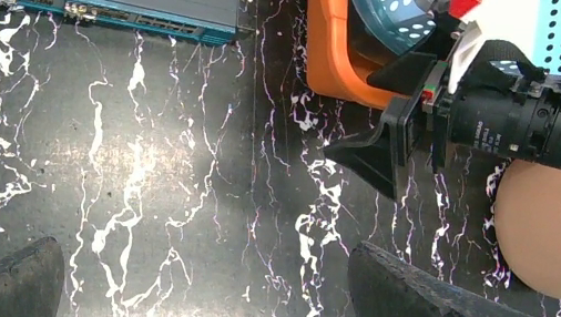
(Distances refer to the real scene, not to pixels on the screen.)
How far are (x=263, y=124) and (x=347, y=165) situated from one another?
129mm

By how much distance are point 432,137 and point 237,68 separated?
226 mm

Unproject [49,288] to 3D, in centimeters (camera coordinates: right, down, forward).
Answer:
(-6.5, 3.7, 12.6)

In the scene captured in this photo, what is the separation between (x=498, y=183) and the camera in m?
0.677

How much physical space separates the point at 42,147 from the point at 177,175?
0.424 feet

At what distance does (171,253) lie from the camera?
1.489ft

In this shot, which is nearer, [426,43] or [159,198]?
[426,43]

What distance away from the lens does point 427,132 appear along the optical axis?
37.5 cm

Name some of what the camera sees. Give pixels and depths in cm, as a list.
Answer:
- orange container [327, 18]: 45.8 cm

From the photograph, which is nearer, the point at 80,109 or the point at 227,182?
the point at 80,109

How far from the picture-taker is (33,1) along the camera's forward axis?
40.5 cm

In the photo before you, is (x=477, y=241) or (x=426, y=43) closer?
(x=426, y=43)

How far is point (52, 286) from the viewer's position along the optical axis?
0.129 m

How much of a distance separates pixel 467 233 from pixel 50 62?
0.531 meters

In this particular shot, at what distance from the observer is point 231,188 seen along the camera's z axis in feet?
1.614

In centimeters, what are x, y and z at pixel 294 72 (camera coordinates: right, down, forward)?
(1.3, -9.4, 54.5)

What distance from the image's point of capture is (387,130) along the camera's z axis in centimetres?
34.4

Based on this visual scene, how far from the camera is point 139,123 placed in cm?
45.3
